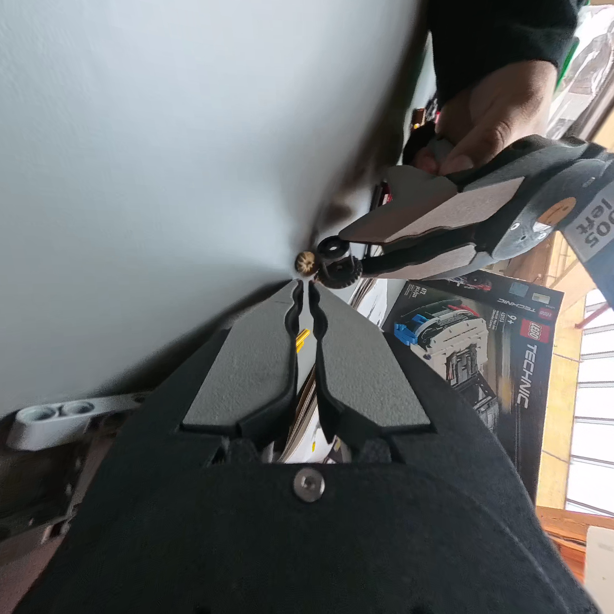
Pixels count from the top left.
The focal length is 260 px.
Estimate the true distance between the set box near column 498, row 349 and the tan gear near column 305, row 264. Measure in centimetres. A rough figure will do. That's roughly 45 centimetres.
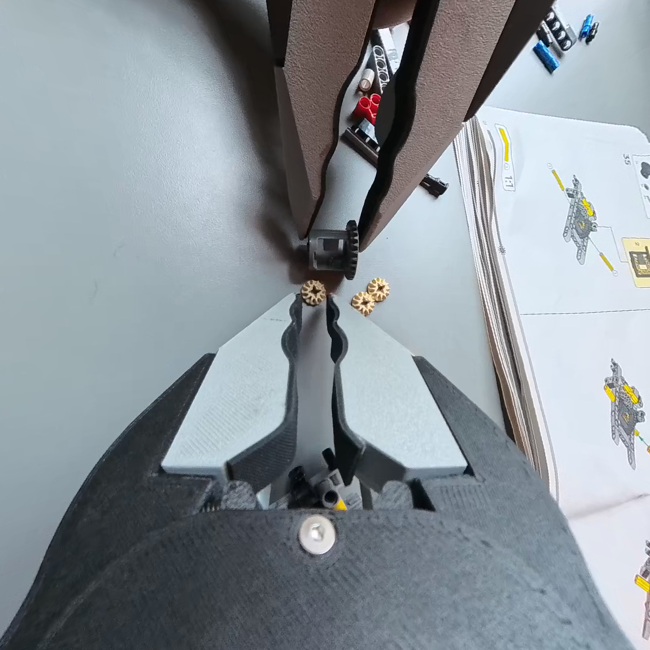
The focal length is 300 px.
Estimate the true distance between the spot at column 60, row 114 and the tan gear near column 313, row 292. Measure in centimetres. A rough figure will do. That's roughly 14 centimetres.
